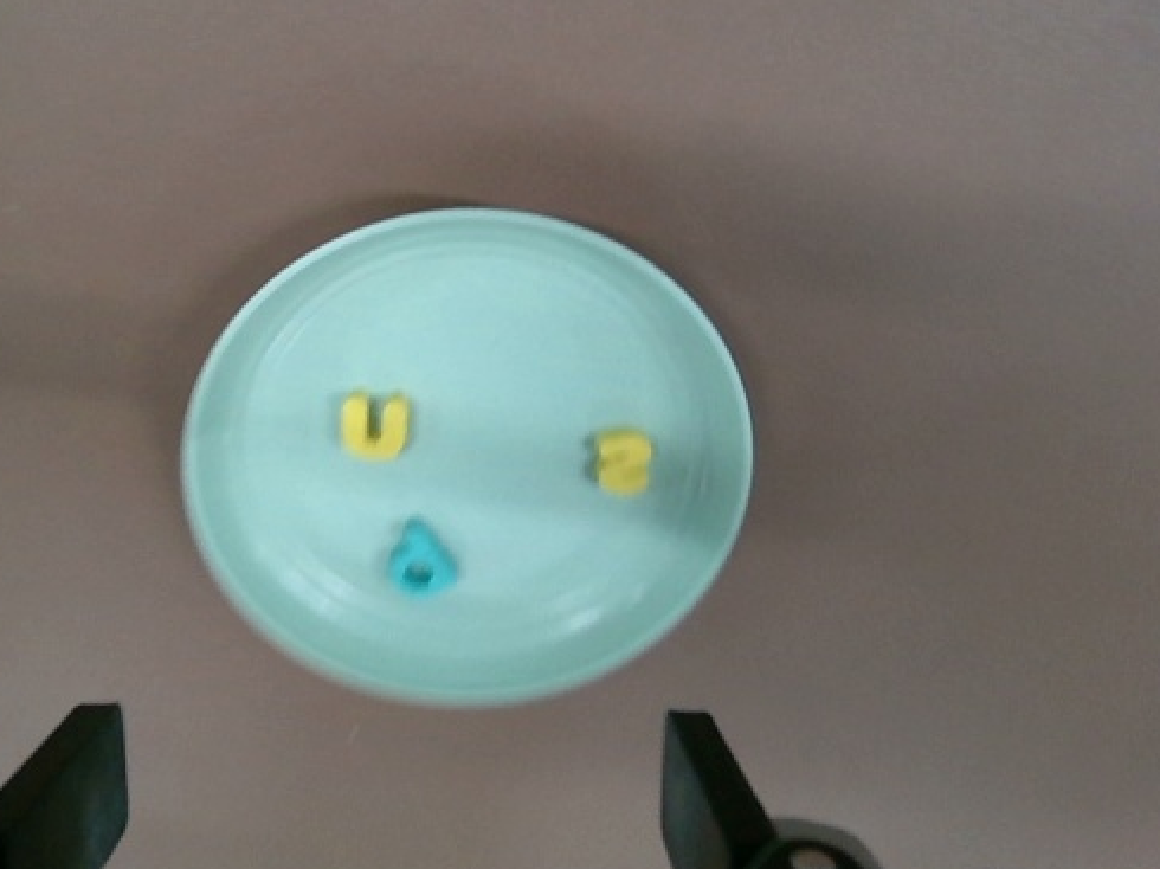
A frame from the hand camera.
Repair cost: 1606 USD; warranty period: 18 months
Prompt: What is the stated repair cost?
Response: 1606 USD

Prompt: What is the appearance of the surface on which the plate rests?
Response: The plate rests on a plain, brownish surface.

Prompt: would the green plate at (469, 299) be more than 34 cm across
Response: No.

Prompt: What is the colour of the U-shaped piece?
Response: The U-shaped piece is yellow.

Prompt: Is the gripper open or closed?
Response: The gripper is open, with its two fingers apart.

